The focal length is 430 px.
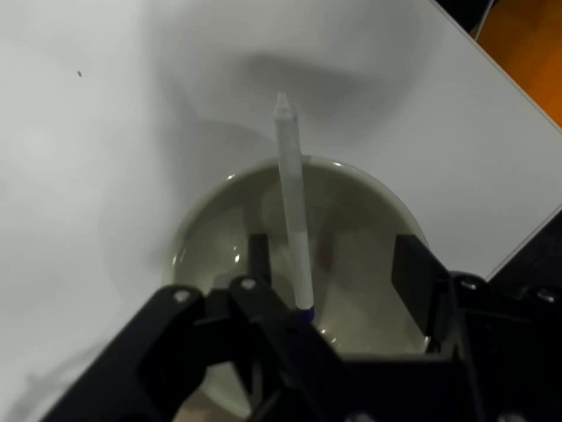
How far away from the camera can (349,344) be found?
0.844ft

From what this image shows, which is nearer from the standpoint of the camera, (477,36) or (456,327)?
(456,327)

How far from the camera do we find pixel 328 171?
0.214m

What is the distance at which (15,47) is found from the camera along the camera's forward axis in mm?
252

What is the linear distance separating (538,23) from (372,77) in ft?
3.316

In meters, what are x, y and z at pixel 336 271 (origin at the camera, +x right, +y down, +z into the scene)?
(0.033, 0.036, 0.262)

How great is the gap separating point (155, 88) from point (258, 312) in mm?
197

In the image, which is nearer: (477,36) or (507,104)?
(507,104)

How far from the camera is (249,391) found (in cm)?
11.2

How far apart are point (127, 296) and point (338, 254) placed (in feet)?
0.429

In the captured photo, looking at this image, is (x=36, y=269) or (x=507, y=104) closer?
(x=36, y=269)

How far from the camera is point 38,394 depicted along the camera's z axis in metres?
0.253

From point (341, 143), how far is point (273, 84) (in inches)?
2.17

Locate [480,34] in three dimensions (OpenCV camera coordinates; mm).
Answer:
(464, -411, 1038)

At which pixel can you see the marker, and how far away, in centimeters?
(293,188), 21.7 centimeters

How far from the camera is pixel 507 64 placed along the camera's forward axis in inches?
41.07

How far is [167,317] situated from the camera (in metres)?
0.105

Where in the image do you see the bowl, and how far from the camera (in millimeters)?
[366,223], 239 millimeters

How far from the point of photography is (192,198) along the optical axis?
0.262 metres
